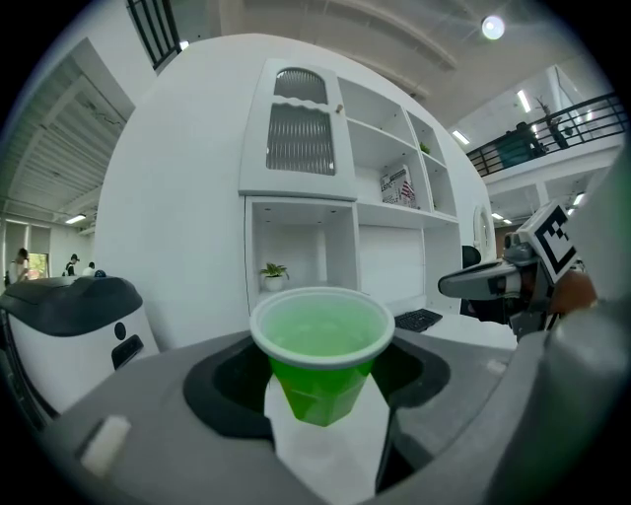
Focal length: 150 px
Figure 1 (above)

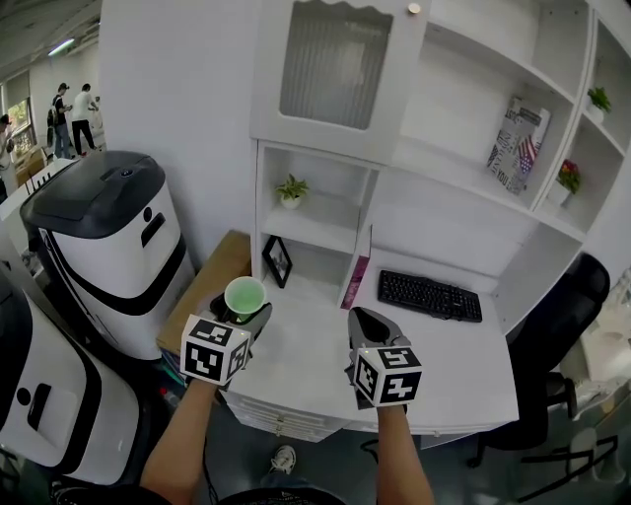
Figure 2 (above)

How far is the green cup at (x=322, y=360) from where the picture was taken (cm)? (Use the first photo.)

roughly 5.8 centimeters

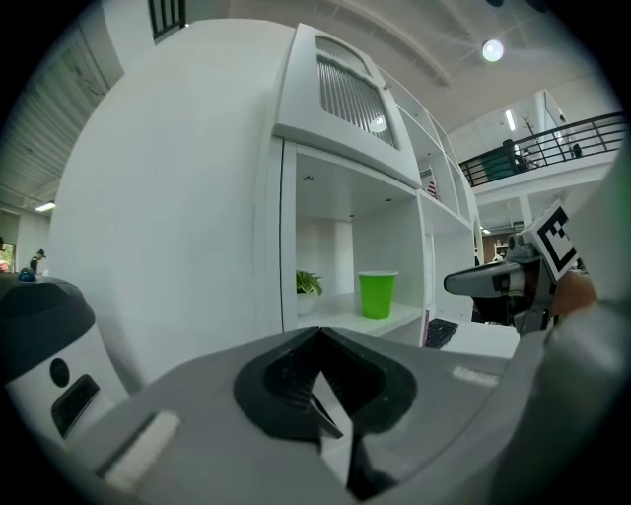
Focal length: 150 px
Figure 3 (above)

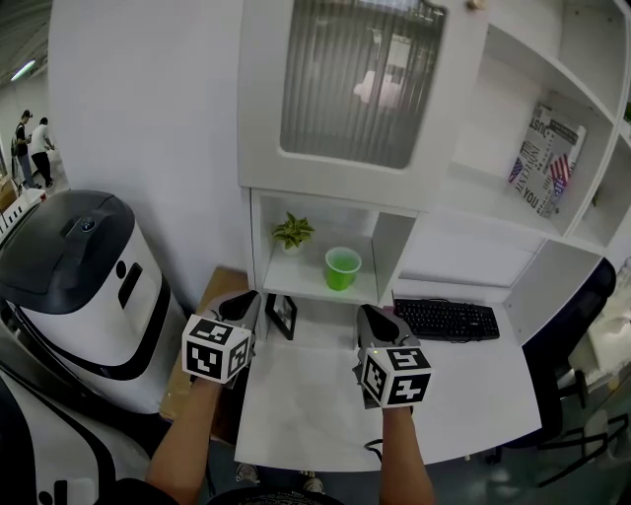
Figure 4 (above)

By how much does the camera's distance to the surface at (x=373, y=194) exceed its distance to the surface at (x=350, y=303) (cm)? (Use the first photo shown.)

roughly 59.3 centimeters

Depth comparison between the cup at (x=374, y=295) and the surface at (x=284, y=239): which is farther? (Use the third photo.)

the cup at (x=374, y=295)

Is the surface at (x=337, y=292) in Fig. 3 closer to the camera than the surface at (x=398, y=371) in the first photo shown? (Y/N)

N

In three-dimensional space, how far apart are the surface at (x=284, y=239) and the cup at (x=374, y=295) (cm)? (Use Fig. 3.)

roughly 17.2 centimeters

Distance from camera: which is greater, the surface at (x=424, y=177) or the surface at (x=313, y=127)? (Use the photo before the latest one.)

the surface at (x=424, y=177)

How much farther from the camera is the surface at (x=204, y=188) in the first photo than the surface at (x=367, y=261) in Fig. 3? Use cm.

8.5 centimeters

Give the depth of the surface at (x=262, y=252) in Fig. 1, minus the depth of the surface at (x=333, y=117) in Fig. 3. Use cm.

43.2 centimeters

